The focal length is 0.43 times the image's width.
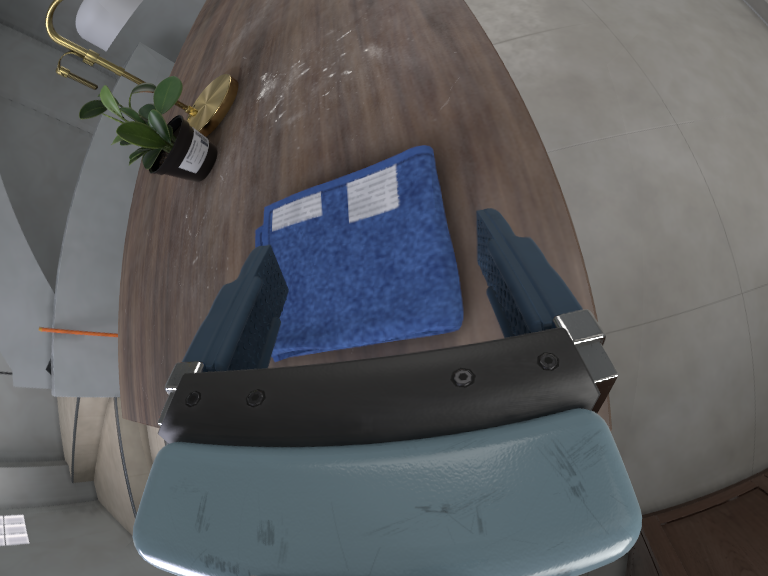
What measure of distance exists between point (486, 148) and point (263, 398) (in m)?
0.257

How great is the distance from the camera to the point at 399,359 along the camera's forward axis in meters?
0.067

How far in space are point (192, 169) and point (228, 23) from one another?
56.9cm

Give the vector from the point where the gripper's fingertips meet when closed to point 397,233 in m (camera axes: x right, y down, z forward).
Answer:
(0.014, -0.025, 0.099)

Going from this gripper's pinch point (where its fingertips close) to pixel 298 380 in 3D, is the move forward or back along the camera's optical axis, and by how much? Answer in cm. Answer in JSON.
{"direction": "back", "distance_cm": 8.6}

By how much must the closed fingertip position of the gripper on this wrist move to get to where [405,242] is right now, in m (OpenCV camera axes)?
(0.020, -0.017, 0.094)

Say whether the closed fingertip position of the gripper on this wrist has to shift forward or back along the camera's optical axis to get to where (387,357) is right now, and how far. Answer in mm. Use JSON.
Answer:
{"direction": "back", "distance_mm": 84}

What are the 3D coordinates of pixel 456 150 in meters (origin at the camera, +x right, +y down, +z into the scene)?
(0.062, -0.118, 0.261)

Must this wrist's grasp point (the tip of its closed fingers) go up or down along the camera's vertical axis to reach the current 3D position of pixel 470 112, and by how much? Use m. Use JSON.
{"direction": "up", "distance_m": 0.140}

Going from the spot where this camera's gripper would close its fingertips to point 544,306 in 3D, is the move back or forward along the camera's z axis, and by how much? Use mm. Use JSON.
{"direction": "back", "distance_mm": 67}

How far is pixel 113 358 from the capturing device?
1.404m

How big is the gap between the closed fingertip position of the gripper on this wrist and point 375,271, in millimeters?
103

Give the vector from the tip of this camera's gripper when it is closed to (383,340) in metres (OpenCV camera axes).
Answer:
(0.003, 0.056, 0.093)

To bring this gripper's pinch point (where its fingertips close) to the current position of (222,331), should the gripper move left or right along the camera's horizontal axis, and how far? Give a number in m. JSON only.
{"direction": "left", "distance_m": 0.050}

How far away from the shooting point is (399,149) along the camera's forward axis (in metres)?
0.287

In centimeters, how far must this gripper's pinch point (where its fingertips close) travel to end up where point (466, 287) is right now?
11.1

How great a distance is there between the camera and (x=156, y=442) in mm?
1403

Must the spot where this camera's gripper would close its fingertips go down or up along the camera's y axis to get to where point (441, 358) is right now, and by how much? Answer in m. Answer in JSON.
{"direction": "down", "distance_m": 0.031}

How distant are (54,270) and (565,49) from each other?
3.826 metres

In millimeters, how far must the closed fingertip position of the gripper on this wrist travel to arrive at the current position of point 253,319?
64
